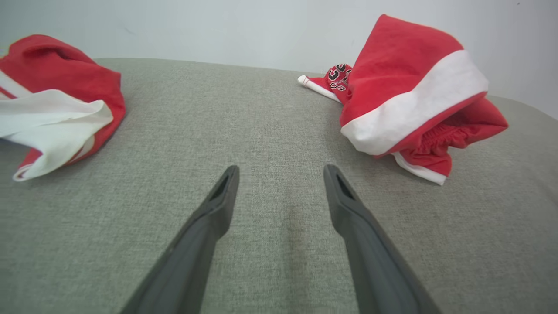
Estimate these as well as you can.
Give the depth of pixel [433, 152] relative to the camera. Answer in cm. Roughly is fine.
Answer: Around 18cm
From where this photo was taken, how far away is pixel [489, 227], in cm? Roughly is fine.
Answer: Around 17cm
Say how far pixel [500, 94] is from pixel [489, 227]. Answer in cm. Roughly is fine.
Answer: Around 74cm
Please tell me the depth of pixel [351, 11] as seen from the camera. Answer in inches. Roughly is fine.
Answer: Around 19in
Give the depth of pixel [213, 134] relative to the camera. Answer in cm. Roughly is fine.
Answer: Around 20cm
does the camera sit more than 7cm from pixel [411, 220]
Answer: Yes
